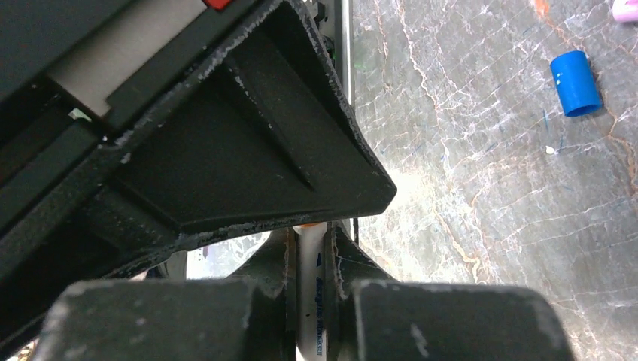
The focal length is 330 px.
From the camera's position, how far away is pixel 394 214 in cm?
26.7

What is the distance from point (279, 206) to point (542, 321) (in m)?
0.067

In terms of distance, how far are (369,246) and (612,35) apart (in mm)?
209

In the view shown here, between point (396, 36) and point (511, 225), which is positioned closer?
point (511, 225)

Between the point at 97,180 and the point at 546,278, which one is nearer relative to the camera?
the point at 97,180

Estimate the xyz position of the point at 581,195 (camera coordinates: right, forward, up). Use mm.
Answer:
(137, 166, -7)

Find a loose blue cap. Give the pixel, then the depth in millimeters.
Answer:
(575, 83), 162 millimeters

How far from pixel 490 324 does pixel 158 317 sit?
3.3cm

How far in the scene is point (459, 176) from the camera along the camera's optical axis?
0.224 meters

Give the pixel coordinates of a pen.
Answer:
(310, 301)

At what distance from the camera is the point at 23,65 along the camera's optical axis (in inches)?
1.78

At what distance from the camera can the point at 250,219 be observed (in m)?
0.084

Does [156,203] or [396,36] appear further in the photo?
[396,36]

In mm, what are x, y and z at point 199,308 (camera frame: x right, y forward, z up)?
(-12, 33, -13)

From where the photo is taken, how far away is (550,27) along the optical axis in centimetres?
18.6

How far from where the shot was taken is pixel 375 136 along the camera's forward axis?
29.4 cm

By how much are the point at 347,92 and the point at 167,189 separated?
0.288 m

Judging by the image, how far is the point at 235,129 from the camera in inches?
3.10

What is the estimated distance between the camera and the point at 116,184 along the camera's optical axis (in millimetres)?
62
